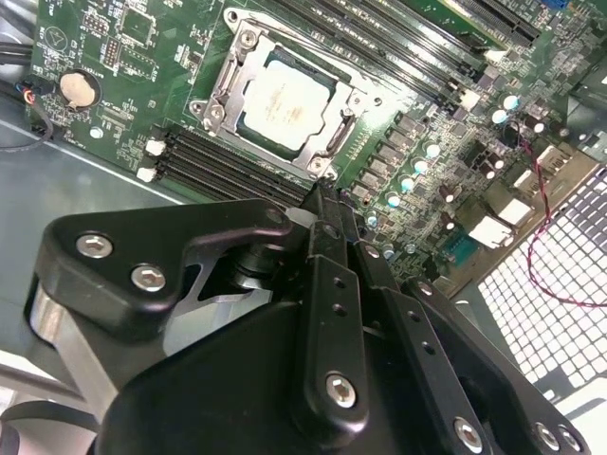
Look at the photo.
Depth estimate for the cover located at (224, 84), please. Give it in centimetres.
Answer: 21.5cm
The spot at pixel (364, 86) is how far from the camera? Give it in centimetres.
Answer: 21.8cm
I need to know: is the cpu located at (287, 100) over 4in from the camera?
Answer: yes
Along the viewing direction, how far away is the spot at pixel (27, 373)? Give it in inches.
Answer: 5.3in
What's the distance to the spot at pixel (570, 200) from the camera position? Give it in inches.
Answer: 8.4in
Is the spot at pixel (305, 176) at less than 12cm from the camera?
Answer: no
